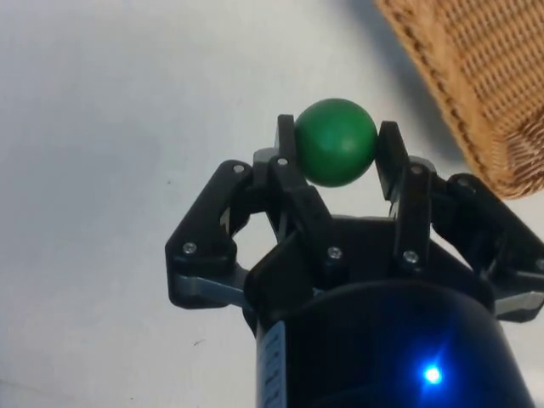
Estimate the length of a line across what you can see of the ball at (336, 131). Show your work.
Real span ≈ 3.6 cm
Endpoints: (336, 99), (336, 186)
Span in the image = 186 - 99 = 87 px
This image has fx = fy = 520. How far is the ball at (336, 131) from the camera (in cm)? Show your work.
Depth = focal length * real span / span in the image = 520 * 3.6 / 87 = 21.5 cm
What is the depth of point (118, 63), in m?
0.40
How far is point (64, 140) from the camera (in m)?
0.43
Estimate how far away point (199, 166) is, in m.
0.46
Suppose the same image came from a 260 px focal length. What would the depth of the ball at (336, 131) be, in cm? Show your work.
Depth = focal length * real span / span in the image = 260 * 3.6 / 87 = 10.8 cm
